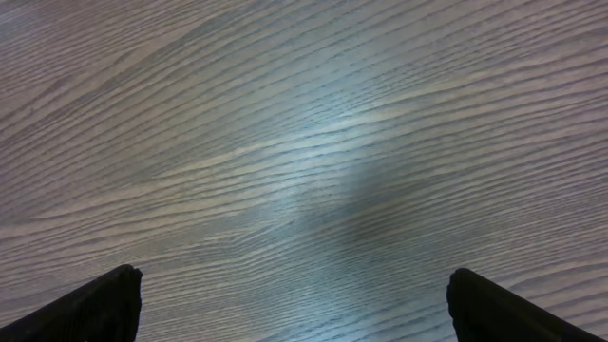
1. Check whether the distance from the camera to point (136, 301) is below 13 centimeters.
yes
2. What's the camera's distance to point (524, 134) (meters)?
Point (524, 134) sits about 0.240 meters away.
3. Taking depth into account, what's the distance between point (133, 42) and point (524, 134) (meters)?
Looks like 0.347 meters.
